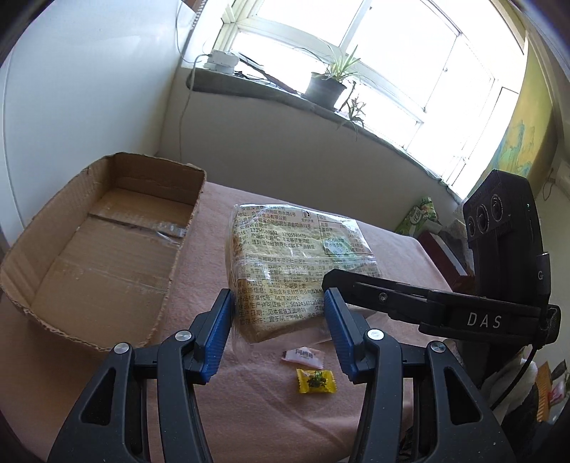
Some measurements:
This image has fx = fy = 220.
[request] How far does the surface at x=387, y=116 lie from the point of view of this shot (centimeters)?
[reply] It's about 137.8 cm away.
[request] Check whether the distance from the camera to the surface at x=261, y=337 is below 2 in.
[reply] No
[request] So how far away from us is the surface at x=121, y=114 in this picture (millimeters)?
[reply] It's about 318 mm away.
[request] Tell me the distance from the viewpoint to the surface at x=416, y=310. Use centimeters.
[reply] Looks like 8.2 cm.
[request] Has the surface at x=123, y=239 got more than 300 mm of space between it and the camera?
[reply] No
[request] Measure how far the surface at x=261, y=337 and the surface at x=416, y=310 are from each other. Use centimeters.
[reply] Roughly 7.5 cm in a straight line.
